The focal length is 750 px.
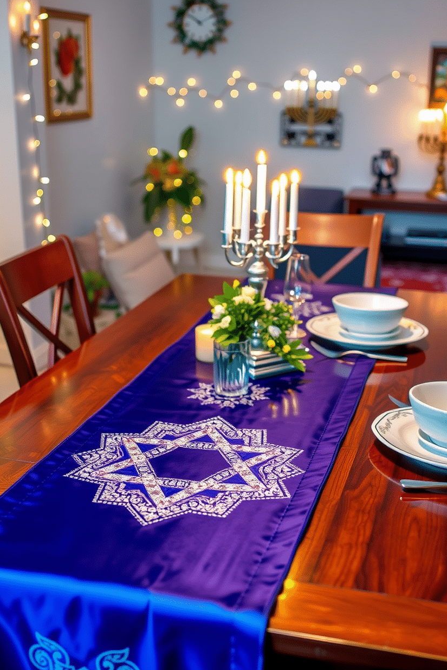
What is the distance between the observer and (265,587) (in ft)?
3.01

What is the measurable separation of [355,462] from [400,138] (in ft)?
15.7

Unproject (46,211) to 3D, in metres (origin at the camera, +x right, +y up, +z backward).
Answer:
(-0.90, 0.63, -3.86)

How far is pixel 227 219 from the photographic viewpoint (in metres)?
1.73

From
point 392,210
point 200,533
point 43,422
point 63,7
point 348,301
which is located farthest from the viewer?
point 392,210

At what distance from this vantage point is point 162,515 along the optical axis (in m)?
1.09

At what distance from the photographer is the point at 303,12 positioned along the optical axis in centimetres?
548

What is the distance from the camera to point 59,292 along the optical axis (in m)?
2.05

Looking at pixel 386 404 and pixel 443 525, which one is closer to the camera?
pixel 443 525

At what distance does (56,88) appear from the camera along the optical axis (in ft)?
14.0

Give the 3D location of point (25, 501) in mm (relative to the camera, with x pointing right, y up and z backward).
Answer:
(-296, -250, -1118)

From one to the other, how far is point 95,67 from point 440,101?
2.45 m

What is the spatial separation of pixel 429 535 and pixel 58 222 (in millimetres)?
3768

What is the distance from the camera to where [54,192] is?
14.4ft

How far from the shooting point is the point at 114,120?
205 inches

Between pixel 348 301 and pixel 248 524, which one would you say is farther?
pixel 348 301

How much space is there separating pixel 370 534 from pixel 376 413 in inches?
17.4

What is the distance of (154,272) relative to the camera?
12.9 ft

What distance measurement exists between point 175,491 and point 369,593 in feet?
1.16

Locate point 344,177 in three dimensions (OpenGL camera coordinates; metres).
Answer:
(0.92, 1.20, -5.78)

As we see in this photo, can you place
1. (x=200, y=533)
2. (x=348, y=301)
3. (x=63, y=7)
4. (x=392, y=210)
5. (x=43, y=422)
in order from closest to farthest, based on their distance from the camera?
(x=200, y=533) → (x=43, y=422) → (x=348, y=301) → (x=63, y=7) → (x=392, y=210)

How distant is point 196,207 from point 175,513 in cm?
515

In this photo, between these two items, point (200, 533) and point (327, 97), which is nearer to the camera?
point (200, 533)
